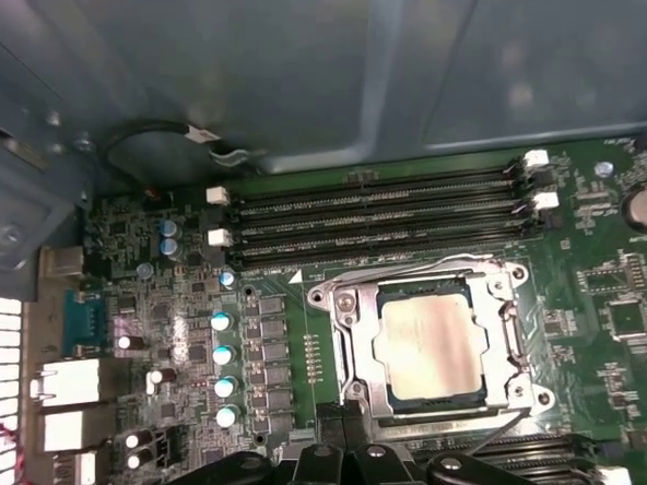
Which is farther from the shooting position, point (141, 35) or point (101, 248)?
point (101, 248)

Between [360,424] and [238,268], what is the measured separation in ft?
0.314

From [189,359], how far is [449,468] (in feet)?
0.424

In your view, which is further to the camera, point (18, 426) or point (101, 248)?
point (101, 248)

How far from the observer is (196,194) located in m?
0.216

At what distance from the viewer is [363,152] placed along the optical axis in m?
0.211

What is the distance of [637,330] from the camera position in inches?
7.71

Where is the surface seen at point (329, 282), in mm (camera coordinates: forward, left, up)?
(202, -3, -19)

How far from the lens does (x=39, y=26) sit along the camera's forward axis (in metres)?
0.115

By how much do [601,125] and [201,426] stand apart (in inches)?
9.20

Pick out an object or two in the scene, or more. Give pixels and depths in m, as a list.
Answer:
- cpu (431, 343): 0.188 m
- metal-framed socket (351, 349): 0.191 m
- green motherboard (611, 271): 0.203 m

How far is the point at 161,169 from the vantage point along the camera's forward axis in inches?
7.79

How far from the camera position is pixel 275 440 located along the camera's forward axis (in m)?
0.187

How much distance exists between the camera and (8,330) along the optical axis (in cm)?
16.0

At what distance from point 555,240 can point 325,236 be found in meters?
0.109

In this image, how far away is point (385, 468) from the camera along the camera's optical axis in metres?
0.102

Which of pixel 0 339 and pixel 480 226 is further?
pixel 480 226

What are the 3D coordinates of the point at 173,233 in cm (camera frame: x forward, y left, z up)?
(20.3, 7.1, 0.4)
